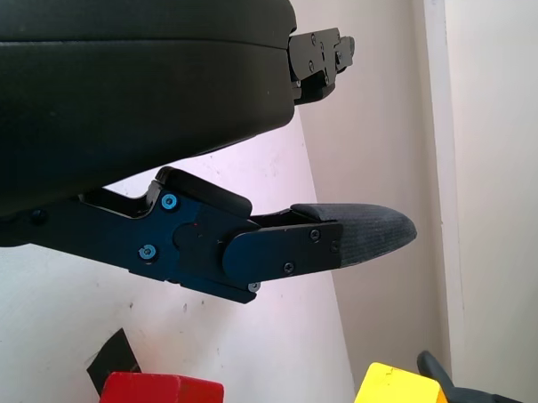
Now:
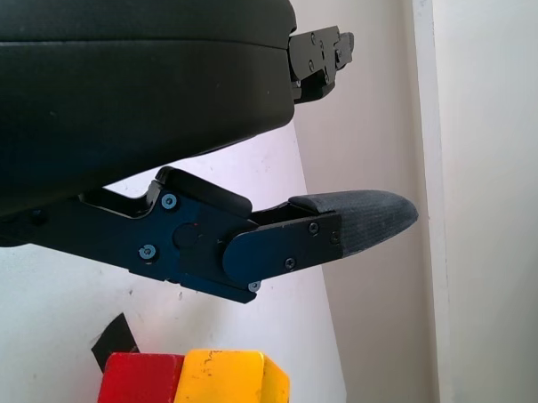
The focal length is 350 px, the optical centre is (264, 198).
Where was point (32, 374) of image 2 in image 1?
[19, 400]
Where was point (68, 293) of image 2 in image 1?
[62, 307]
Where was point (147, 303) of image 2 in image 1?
[149, 317]
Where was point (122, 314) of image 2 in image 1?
[121, 330]
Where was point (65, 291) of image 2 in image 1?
[58, 306]
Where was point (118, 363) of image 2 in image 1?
[118, 384]
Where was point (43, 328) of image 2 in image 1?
[32, 348]
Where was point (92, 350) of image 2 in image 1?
[87, 370]
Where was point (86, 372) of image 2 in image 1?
[81, 395]
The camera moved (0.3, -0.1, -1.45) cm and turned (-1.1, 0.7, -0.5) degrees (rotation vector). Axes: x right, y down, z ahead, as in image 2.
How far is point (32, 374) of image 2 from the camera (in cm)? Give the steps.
In image 1: (19, 400)
Lens distortion: small
Without the rotation = (19, 400) rotated by (1.1, -0.7, 0.5) degrees = (14, 391)
Parallax in x = 14 - 32 = -18 px
Pixels from centre = 14 - 264 = -250 px
Depth = (focal length · move right - pixels from centre · move ahead) / parallax = (350 · 0.3 - (-250) · (-1.45)) / (-18) = (105 - 362.5) / (-18) = -257.5 / (-18) = 14.3 cm
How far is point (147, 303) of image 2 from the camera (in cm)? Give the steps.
In image 1: (149, 317)
Lens distortion: small
Without the rotation = (149, 317) rotated by (1.1, -0.7, 0.5) degrees = (144, 309)
Parallax in y = 309 - 303 = 6 px, too small to triangulate
Estimated depth ≈ 20.6 cm
